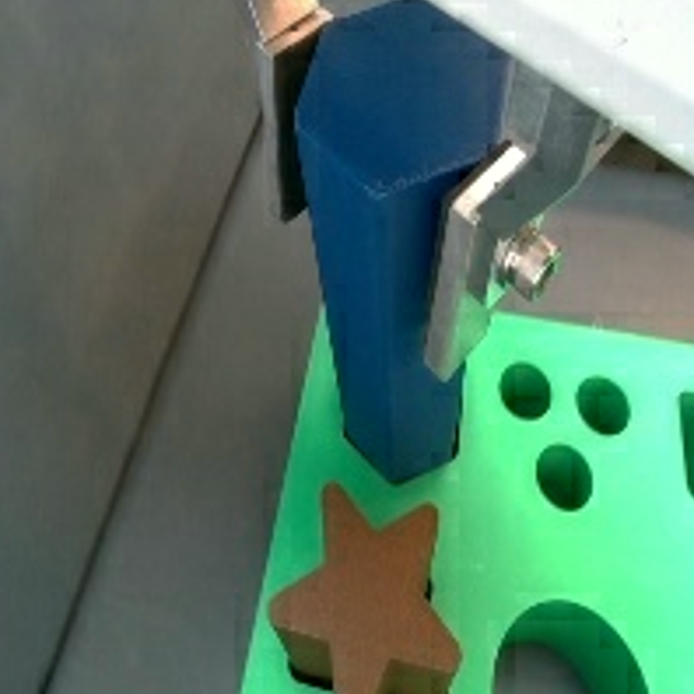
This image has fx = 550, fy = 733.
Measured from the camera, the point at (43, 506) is 9.5 inches away.
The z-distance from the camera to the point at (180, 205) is 12.6 inches.
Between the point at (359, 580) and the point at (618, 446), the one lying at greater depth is the point at (618, 446).
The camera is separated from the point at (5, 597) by 8.9 inches.
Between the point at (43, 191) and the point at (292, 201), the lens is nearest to the point at (292, 201).
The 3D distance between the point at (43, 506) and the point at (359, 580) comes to 6.2 inches.
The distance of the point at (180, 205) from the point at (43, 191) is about 3.0 inches.
